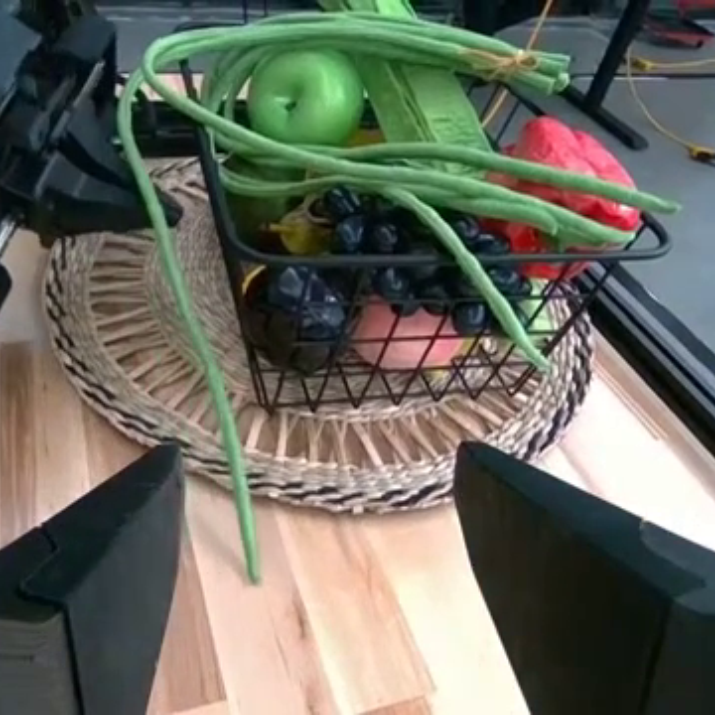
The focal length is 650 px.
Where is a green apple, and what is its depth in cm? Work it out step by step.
Location: (306, 82)
Edge pixels: (249, 98), (362, 98)
Apparent span = 362 - 249 = 113 px
True span: about 7.6 cm
Depth = focal length * true span / apparent span = 650 * 7.6 / 113 = 43.7 cm
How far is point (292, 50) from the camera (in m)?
0.41
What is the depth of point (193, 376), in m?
0.39
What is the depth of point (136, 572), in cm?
7.7
